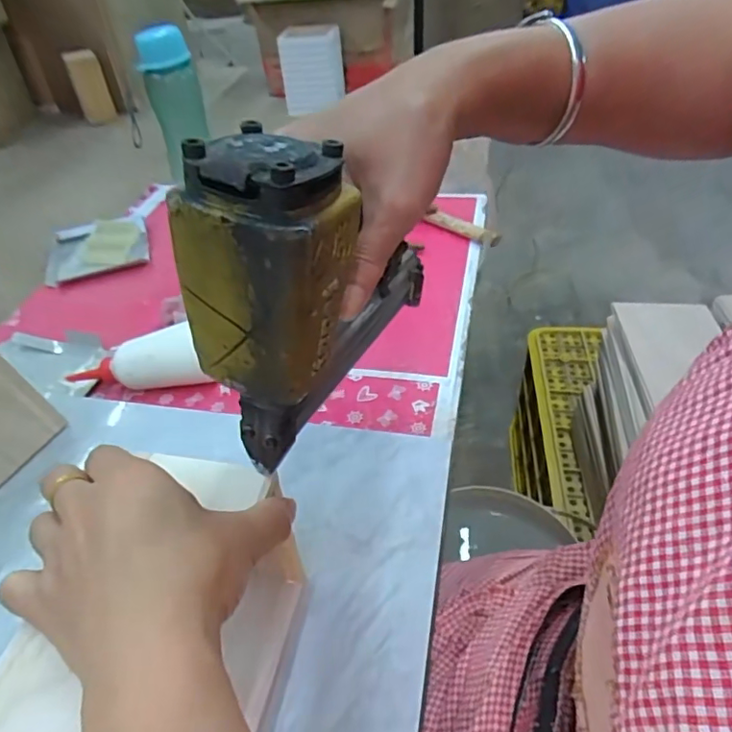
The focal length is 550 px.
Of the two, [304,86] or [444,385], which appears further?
[304,86]

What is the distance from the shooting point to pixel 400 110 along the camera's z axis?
256 millimetres

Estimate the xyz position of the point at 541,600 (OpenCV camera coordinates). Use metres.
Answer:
(0.114, 0.153, 0.361)

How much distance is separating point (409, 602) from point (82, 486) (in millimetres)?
223

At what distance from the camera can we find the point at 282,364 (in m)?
0.225

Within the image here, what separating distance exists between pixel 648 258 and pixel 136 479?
2.020 metres

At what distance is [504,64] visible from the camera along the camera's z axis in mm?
265

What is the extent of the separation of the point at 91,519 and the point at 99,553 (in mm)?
26

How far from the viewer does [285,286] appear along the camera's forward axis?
20.1 centimetres

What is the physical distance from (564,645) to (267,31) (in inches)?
51.06

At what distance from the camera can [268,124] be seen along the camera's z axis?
4.234ft

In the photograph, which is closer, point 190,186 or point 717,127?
point 190,186

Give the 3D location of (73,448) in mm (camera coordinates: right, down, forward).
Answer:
(-259, 73, 491)

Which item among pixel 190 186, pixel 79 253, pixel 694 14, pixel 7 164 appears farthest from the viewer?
pixel 7 164

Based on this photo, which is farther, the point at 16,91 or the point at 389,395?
the point at 16,91

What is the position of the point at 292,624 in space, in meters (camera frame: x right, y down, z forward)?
(-0.049, 0.173, 0.370)

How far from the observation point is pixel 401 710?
32.9cm

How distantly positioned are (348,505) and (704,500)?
0.971 feet

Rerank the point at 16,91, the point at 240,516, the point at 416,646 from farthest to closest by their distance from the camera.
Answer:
the point at 16,91
the point at 416,646
the point at 240,516

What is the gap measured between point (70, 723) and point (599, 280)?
1.877 m

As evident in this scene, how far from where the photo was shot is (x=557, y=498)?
889 millimetres

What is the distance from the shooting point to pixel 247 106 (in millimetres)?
1288

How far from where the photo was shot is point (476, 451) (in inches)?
50.77
